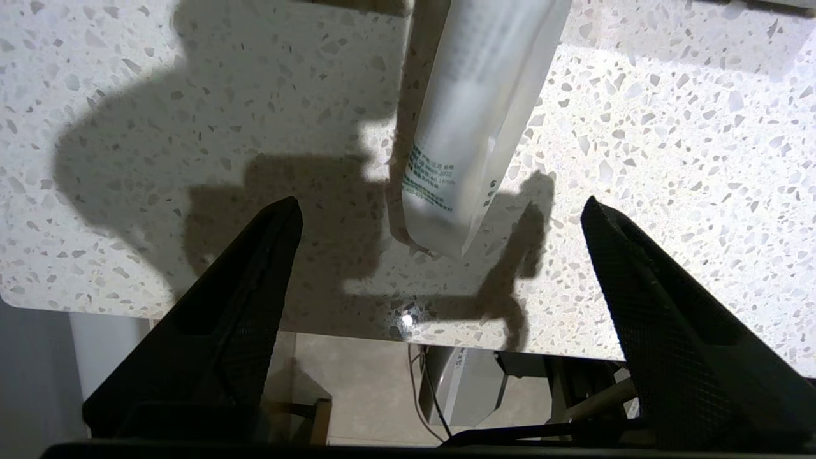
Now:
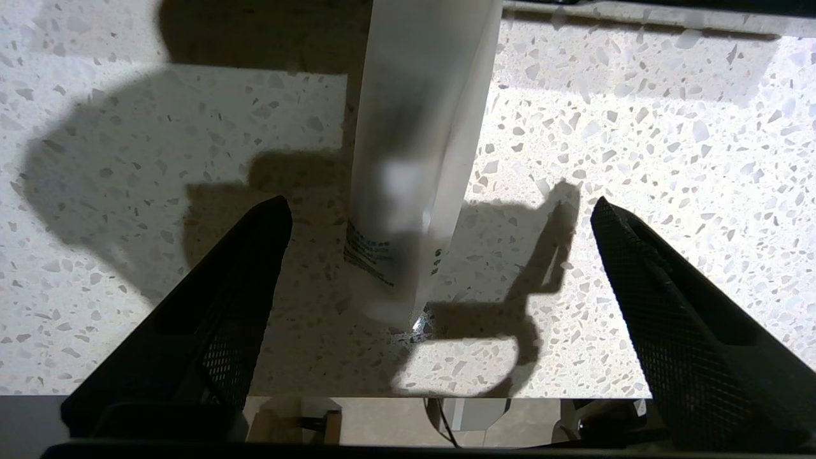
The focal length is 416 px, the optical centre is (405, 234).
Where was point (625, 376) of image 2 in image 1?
hidden
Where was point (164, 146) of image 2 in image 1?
[234, 73]
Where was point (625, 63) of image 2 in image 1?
[672, 29]
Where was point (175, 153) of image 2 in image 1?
[244, 81]
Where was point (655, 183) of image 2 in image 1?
[688, 149]
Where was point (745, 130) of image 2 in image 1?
[778, 103]
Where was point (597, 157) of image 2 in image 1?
[636, 119]
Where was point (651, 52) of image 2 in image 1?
[697, 20]
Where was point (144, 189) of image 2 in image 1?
[210, 114]
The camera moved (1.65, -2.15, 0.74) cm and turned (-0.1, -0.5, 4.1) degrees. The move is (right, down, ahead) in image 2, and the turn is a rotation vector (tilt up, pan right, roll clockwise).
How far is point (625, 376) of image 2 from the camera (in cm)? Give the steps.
Match in image 1: hidden, so can't triangulate
Estimated depth ≈ 17.2 cm
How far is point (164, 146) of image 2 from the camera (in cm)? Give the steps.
Match in image 1: (234, 73)
Lens distortion: small
Without the rotation = (234, 73) rotated by (0.1, 0.5, -4.1) degrees = (227, 85)
Parallax in x = 227 - 164 = 63 px
Pixels from centre = 227 - 405 = -178 px
Depth = (focal length * move right - pixels from centre * move ahead) / parallax = (416 * 1.65 - (-178) * 0.74) / 63 = (686.4 - (-131.72)) / 63 = 818.12 / 63 = 13.0 cm
